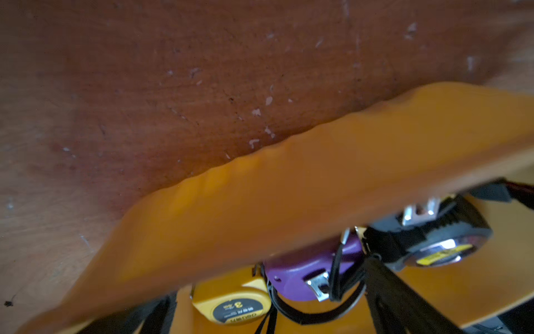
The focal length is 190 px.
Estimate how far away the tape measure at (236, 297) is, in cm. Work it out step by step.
Physical span ≈ 5.4 cm
Edge pixels: (198, 310), (266, 288)
Span in the image = √((266 - 198)² + (310 - 288)²) = 71 px
Distance = focal length × physical span / span in the image = 190 × 5.4 / 71 = 14.5 cm
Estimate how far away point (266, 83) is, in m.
0.090
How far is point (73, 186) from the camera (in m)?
0.103
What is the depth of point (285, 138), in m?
0.107
